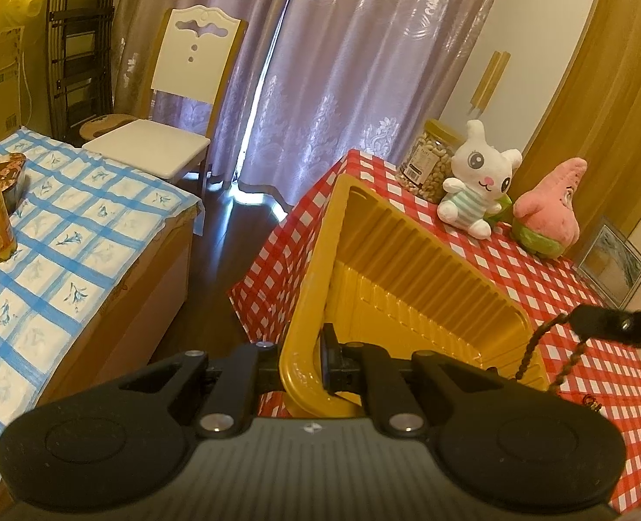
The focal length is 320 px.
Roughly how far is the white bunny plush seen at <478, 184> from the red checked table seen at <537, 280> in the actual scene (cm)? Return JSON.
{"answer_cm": 24.3}
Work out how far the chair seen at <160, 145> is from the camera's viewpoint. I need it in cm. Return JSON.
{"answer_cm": 102.8}
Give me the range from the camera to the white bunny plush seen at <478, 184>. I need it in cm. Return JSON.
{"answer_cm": 48.3}
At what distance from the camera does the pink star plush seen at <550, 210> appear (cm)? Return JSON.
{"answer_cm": 54.4}
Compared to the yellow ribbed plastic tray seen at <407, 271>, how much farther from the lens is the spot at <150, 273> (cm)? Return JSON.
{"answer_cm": 40.3}
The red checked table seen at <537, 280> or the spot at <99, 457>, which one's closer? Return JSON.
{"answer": "spot at <99, 457>"}
